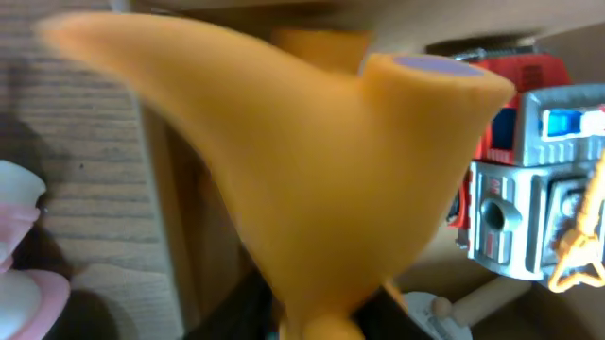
Question: Move the jaws to point at the yellow toy at column 312, row 171: how far each way?
Answer: right by 0.3cm; up by 4.1cm

Question: Please say if the car at column 539, row 189 is on the left or right of the tool.
Answer: right

Question: Please tell me how far I should go up or down in the gripper frame to center on the car at column 539, row 189.
Answer: up by 1.5cm

